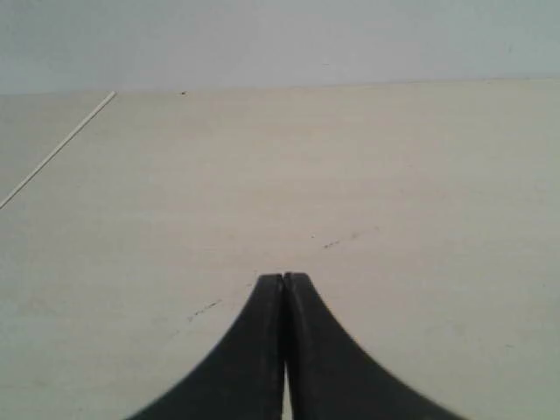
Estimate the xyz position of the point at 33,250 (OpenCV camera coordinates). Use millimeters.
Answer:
(-236, 58, 419)

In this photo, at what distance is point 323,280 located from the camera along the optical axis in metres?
0.353

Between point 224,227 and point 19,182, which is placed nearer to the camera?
point 224,227

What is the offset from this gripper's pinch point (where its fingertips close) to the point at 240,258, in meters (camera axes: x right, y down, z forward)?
(-0.036, 0.029, 0.263)

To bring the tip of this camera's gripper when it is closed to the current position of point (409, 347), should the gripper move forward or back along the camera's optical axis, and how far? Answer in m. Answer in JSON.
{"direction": "forward", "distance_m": 0.177}

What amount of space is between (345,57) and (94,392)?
534 millimetres

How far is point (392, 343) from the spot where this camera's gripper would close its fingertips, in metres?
0.211

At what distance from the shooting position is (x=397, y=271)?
354 mm

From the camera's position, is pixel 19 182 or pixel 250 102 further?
pixel 250 102

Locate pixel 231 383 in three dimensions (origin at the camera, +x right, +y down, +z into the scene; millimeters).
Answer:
(-7, 30, 68)

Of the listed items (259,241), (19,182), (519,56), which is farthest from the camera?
(519,56)

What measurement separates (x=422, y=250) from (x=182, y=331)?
208 millimetres

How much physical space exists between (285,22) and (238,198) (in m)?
0.304

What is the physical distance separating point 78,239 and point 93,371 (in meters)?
0.160

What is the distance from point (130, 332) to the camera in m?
0.329

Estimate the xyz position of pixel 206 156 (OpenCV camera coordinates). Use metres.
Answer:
(-0.090, -0.043, 0.537)

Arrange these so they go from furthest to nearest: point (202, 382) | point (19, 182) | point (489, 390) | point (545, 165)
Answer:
point (19, 182) → point (545, 165) → point (489, 390) → point (202, 382)

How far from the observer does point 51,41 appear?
688 mm

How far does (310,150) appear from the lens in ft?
1.724

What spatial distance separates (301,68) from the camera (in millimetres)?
663

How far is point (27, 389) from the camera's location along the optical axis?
11.74 inches

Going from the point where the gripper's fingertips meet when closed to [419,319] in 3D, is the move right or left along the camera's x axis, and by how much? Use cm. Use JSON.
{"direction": "right", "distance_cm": 10.1}

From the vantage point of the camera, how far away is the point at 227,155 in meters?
0.534

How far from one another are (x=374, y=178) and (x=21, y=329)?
352 mm

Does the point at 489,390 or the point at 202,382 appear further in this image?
the point at 489,390

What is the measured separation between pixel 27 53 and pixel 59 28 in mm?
81

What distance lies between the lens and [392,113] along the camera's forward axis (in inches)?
23.02
